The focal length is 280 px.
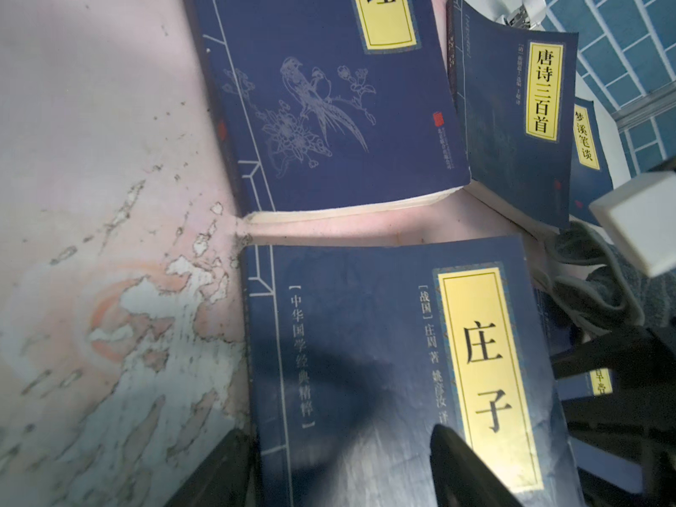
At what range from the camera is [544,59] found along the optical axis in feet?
0.883

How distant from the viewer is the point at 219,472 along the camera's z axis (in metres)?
0.070

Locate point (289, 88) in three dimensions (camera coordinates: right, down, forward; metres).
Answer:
(-0.022, -0.069, 0.132)

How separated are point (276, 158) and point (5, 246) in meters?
0.084

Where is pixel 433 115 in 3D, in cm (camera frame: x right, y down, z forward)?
(5.4, -7.2, 16.3)

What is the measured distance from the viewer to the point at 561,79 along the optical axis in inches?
10.39

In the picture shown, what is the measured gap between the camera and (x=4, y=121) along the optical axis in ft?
0.278

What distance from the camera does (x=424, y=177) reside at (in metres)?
0.156

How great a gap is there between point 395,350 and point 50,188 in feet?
0.400

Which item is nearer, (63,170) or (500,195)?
(63,170)

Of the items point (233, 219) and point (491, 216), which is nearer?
point (233, 219)

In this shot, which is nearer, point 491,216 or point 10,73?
point 10,73

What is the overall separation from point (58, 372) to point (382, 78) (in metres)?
0.174

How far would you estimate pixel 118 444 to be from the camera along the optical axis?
0.078 metres

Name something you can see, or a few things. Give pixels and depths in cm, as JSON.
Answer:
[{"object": "cover", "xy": [381, 328], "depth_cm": 10.8}]

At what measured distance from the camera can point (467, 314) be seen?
115 mm

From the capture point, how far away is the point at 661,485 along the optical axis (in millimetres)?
116

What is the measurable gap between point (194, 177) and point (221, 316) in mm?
50
